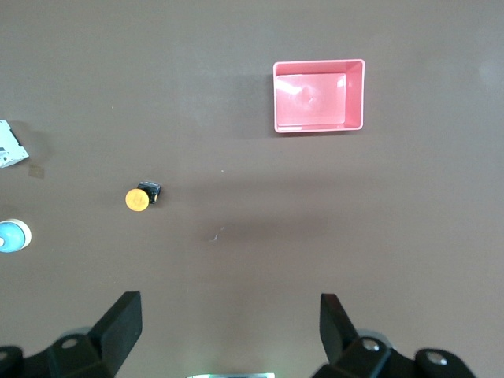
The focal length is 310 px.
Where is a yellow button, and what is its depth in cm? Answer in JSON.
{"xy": [137, 198], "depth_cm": 50.9}
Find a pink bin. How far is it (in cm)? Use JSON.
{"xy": [319, 94], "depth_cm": 55.0}
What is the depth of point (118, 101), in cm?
55.3
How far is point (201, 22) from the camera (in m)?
0.526
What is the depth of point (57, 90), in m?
0.548
